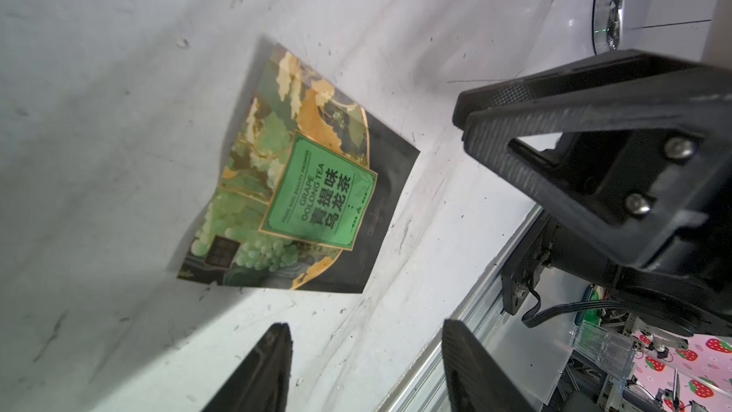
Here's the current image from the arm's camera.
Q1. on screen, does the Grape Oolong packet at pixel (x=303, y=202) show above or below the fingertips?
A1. In the image, the Grape Oolong packet at pixel (x=303, y=202) is above the fingertips.

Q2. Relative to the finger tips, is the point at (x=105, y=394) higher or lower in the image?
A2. The point at (x=105, y=394) is lower in the image.

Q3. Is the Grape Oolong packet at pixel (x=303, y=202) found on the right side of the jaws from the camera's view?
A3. no

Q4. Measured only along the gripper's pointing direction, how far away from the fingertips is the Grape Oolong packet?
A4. 1.4 in along the approach axis.

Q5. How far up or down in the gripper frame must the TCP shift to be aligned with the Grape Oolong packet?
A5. Just 1.1 in up.

